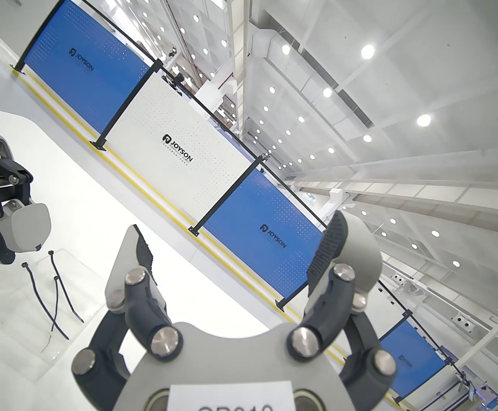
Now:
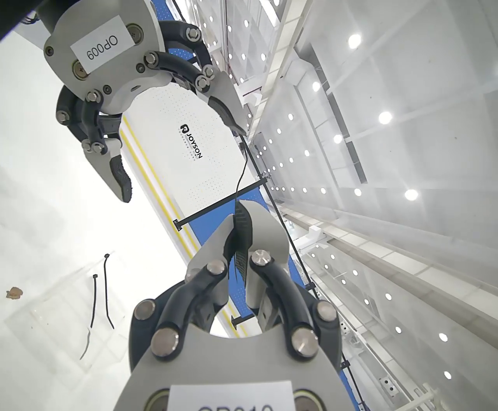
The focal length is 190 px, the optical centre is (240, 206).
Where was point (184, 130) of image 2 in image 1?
[167, 140]
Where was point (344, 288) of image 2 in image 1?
[386, 241]
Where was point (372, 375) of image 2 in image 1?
[442, 317]
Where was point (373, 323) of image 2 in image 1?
[428, 265]
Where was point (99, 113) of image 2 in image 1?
out of view
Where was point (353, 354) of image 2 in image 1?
[416, 302]
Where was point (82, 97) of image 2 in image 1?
out of view
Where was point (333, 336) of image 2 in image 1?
on the gripper
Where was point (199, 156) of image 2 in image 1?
[189, 159]
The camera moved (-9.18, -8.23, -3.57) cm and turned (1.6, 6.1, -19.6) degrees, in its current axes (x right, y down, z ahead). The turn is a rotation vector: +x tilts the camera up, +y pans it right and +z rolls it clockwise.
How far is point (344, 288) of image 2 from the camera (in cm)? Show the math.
Match in image 1: (386, 241)
Lens distortion: too large to triangulate
Estimated depth ≈ 574.9 cm
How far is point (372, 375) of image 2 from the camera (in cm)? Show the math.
Match in image 1: (442, 317)
Lens distortion: too large to triangulate
Estimated depth ≈ 418.5 cm
